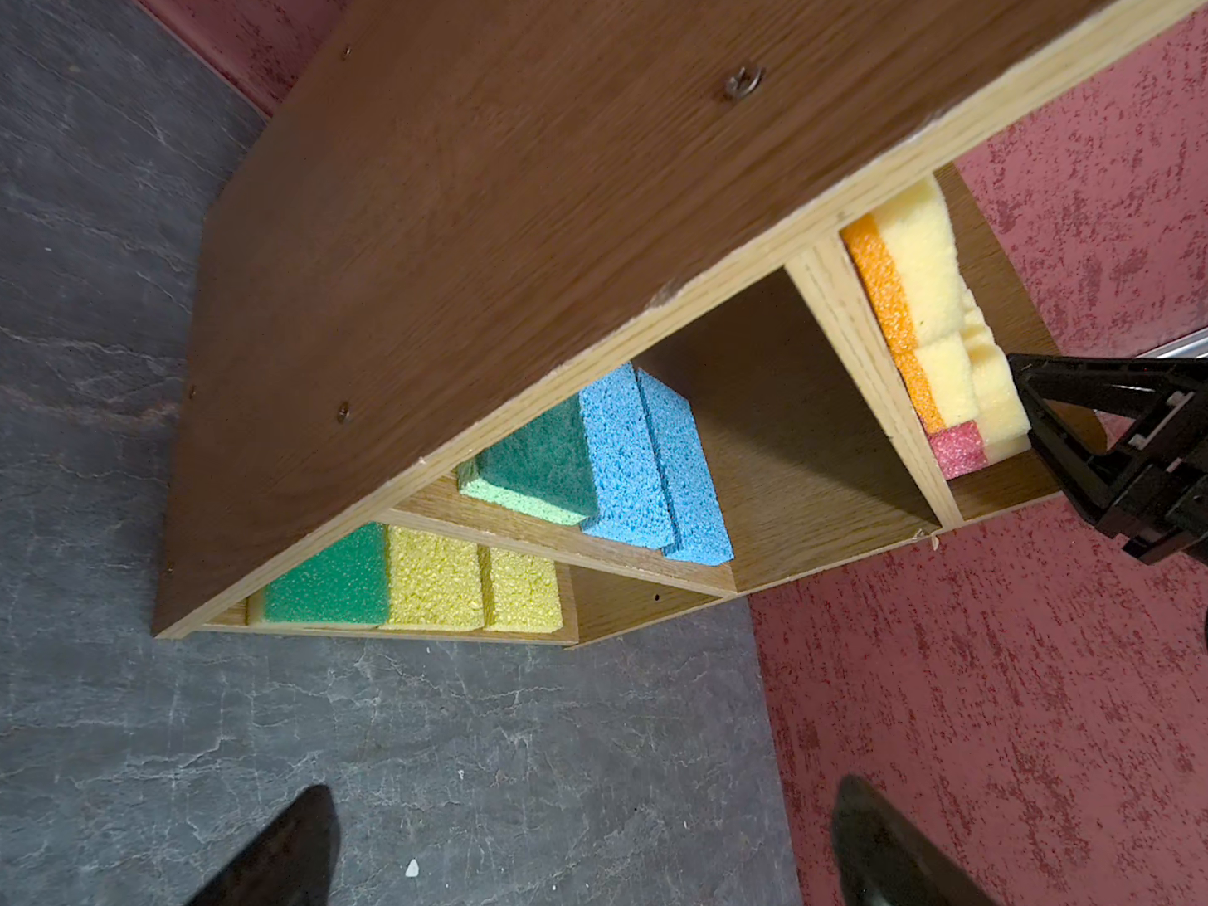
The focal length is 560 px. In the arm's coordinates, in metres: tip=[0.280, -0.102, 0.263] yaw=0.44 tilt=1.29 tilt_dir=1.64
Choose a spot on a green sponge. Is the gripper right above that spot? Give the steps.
Green sponge: at (528, 472)
Where the gripper would land: (73, 894)
Offset right in the picture: about 0.045 m
Offset up in the picture: about 0.129 m
Picture right, in the arm's axes = (cos(yaw), sin(yaw)) = (cos(0.44), sin(0.44)) = (0.905, 0.426)
Picture up, in the arm's axes = (-sin(yaw), cos(yaw)) = (-0.426, 0.905)
Move = offset right * picture right + offset up * picture up = 0.045 * (0.905, 0.426) + 0.129 * (-0.426, 0.905) = (-0.014, 0.136) m
Target = tip + move = (0.280, -0.102) + (-0.014, 0.136) = (0.266, 0.034) m
Length of the move = sqrt((-0.014)^2 + 0.136^2) = 0.137 m
Lined up (within 0.02 m)? 0.137 >= 0.02, so no
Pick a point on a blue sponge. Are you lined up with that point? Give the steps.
Blue sponge: at (683, 465)
Where the gripper would land: (73, 894)
Offset right in the picture: about 0.190 m
Offset up in the picture: about 0.225 m
Picture right, in the arm's axes = (cos(yaw), sin(yaw)) = (cos(0.44), sin(0.44)) = (0.905, 0.426)
Picture up, in the arm's axes = (-sin(yaw), cos(yaw)) = (-0.426, 0.905)
Move = offset right * picture right + offset up * picture up = 0.190 * (0.905, 0.426) + 0.225 * (-0.426, 0.905) = (0.076, 0.285) m
Target = tip + move = (0.280, -0.102) + (0.076, 0.285) = (0.356, 0.183) m
Length of the move = sqrt(0.076^2 + 0.285^2) = 0.295 m
Lined up (within 0.02 m)? 0.295 >= 0.02, so no
